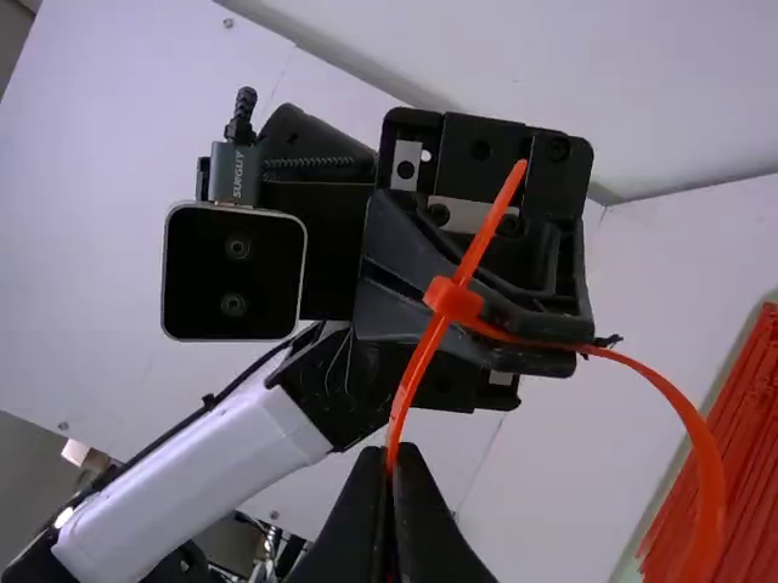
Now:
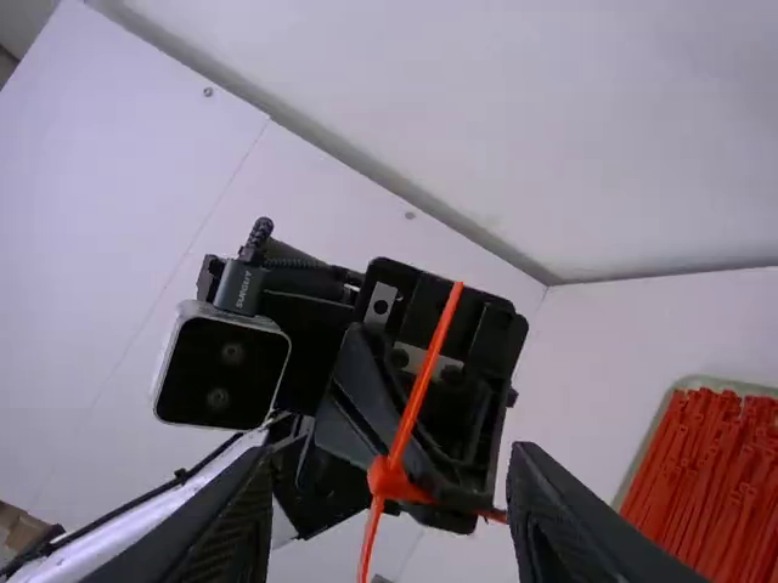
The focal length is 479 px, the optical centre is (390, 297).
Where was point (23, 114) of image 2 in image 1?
[47, 66]
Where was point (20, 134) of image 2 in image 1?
[47, 87]
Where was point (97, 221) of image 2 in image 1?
[133, 172]
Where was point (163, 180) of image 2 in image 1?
[192, 123]
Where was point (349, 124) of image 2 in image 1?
[380, 42]
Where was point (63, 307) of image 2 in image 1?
[112, 261]
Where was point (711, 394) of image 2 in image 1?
out of view
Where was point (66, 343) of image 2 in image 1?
[119, 295]
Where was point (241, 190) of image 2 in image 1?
hidden
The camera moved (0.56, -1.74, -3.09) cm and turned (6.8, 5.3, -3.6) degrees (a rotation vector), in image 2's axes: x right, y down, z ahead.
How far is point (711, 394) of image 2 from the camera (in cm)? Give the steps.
Same point in image 1: out of view, so can't triangulate
Depth by eye ≈ 45.4 cm
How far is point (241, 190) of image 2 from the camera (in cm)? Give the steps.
Same point in image 1: hidden, so can't triangulate
Depth by eye ≈ 83.0 cm
